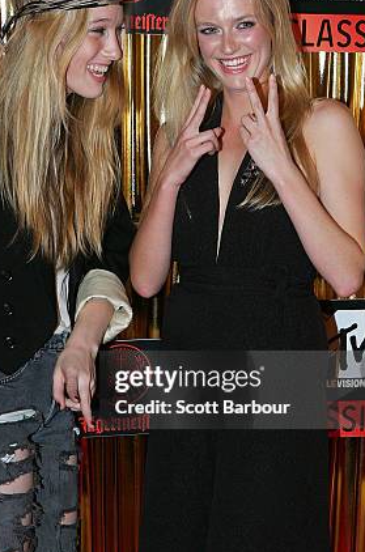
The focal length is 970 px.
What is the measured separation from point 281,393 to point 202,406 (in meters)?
0.15

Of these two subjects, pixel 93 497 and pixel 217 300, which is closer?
pixel 217 300

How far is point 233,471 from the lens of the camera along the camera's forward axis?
1.69 metres

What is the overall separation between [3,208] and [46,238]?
0.09m

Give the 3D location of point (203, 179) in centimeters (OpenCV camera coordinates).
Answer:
(4, -18, 178)

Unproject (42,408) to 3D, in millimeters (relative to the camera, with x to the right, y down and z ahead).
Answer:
(-219, 207, 1516)

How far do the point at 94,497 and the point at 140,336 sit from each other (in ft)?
1.32

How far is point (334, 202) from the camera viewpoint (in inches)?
67.2

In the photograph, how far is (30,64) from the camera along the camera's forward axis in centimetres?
147

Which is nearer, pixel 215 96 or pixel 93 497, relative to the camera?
pixel 215 96

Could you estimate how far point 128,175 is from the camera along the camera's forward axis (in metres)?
2.26

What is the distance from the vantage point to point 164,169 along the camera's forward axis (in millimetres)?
1752

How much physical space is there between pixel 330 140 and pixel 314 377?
422 mm

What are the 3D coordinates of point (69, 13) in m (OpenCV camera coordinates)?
(-0.17, -0.40, 1.48)

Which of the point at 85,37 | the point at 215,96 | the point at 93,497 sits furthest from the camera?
the point at 93,497

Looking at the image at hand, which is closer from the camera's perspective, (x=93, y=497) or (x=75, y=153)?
(x=75, y=153)

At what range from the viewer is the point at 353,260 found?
167 centimetres

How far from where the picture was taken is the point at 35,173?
146 centimetres

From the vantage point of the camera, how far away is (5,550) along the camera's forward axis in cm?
145

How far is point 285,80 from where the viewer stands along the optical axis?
1765 millimetres

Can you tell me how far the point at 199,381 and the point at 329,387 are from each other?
721 mm

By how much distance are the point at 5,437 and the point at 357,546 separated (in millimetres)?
1294

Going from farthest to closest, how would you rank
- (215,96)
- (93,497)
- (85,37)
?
(93,497) → (215,96) → (85,37)
